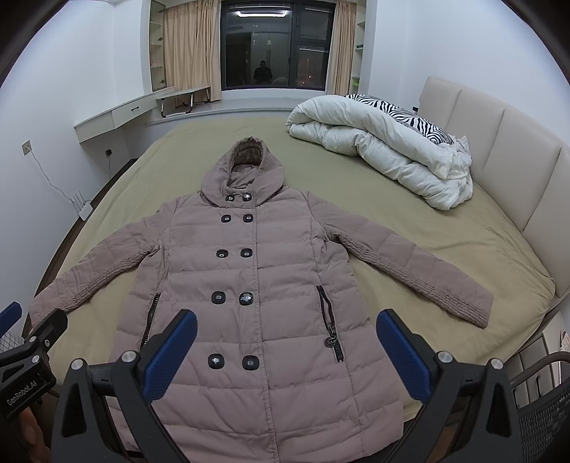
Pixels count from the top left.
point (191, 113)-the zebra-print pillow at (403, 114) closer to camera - The zebra-print pillow at (403, 114)
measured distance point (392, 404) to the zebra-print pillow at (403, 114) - 105.0 cm
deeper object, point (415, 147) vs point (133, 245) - Point (415, 147)
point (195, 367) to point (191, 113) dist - 246.1 cm
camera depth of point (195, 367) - 28.4 cm
